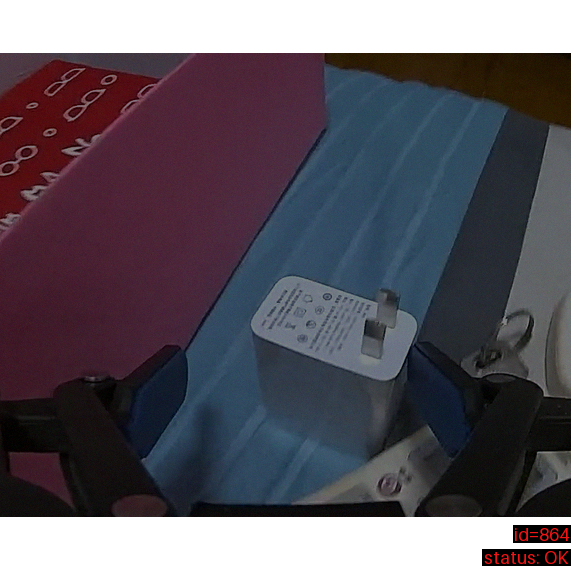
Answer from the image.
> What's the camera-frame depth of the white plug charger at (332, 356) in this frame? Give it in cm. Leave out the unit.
15.3
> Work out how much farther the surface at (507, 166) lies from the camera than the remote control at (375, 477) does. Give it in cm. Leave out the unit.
12.0
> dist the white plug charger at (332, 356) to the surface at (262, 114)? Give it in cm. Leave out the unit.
12.0
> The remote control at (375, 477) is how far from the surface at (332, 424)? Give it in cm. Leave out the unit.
2.3
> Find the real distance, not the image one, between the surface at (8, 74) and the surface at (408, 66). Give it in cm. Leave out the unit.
106.6
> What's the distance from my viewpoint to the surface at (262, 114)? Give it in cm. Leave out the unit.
22.3
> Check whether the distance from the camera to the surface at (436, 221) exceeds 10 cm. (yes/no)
Yes
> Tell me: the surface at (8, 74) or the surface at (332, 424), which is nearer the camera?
surface at (332, 424)
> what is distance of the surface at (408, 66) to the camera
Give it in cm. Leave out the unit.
116.7
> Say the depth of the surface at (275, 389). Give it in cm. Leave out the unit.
17.8
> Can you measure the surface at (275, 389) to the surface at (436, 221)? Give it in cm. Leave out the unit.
13.1
